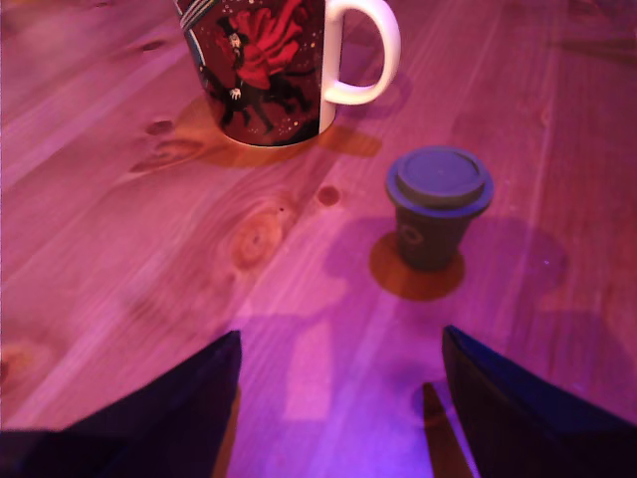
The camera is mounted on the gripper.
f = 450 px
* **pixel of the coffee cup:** (x=261, y=69)
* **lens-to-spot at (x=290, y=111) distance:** 22cm
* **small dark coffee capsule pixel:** (x=437, y=203)
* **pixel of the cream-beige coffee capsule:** not found
